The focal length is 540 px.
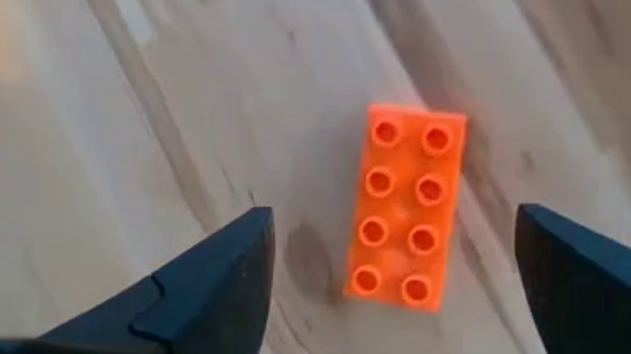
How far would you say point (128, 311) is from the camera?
6.8cm

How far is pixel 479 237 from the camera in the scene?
189 millimetres

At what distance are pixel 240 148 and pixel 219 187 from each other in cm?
1.8

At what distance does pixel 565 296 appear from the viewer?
8.4cm

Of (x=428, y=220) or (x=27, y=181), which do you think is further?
(x=27, y=181)

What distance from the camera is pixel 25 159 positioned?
0.235m

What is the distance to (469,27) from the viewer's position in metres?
0.183

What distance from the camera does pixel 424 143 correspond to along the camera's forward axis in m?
0.166

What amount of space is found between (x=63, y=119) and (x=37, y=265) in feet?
0.207

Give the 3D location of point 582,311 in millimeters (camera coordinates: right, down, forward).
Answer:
(40, 20, 80)

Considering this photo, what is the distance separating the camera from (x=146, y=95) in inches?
8.58

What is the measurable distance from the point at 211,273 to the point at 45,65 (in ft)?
0.625

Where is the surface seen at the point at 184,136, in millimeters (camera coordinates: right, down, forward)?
(-51, -16, 215)

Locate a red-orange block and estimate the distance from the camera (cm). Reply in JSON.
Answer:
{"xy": [406, 209], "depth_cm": 17.2}

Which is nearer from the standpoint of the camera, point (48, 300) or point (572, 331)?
point (572, 331)

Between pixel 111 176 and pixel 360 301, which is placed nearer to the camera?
pixel 360 301

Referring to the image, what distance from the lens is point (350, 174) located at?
0.652 feet

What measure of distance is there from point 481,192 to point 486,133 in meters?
0.021
